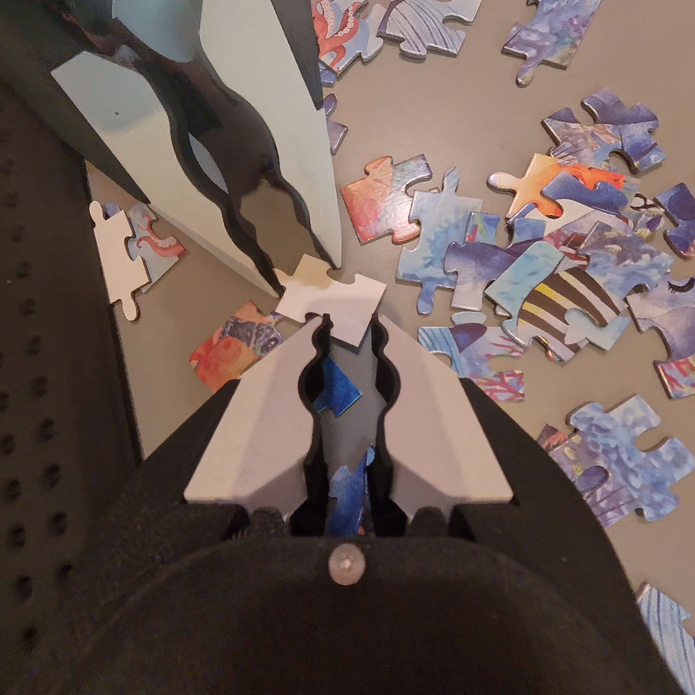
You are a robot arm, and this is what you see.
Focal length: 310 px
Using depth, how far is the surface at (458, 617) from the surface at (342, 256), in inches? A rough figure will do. about 6in
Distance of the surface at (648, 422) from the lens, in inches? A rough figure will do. about 5in
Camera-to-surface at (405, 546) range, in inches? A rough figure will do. about 2in
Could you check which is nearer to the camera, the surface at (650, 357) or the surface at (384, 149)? the surface at (650, 357)
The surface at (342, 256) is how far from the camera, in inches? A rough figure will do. about 6in
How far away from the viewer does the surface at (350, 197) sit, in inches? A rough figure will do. about 6in
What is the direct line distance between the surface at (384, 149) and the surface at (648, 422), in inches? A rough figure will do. about 7in
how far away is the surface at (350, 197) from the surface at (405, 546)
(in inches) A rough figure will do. about 6in
